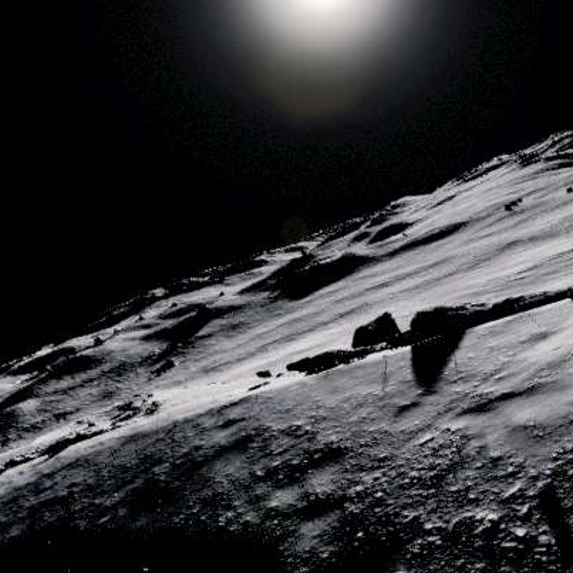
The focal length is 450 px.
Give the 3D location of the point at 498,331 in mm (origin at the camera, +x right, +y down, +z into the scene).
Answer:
(3501, 779, 7488)

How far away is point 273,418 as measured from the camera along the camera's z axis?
824cm

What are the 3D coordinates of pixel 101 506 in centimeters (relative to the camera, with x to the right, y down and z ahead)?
(-345, 415, 837)

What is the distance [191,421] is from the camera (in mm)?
10211

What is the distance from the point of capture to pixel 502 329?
752 centimetres

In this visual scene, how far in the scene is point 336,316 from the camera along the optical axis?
240 ft

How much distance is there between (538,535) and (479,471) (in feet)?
3.08

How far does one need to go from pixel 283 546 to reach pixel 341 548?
85 centimetres

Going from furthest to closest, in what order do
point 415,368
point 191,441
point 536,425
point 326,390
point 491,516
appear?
point 191,441 > point 326,390 > point 415,368 > point 536,425 > point 491,516

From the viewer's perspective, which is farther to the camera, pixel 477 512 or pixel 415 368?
pixel 415 368

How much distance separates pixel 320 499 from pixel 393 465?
96 cm

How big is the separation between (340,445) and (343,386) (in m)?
1.99

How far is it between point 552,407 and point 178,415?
358 inches

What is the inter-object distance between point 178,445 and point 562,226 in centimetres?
7610

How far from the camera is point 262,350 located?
6996cm

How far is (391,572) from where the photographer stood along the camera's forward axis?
12.3 ft

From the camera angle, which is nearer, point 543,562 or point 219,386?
point 543,562

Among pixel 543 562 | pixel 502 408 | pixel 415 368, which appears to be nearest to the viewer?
pixel 543 562

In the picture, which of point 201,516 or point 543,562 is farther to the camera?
point 201,516

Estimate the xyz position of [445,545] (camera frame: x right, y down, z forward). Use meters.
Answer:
(1.32, 2.16, 3.70)

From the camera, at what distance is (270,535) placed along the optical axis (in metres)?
5.18

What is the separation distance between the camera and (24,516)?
10153mm

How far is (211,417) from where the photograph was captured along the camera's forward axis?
9.83 meters
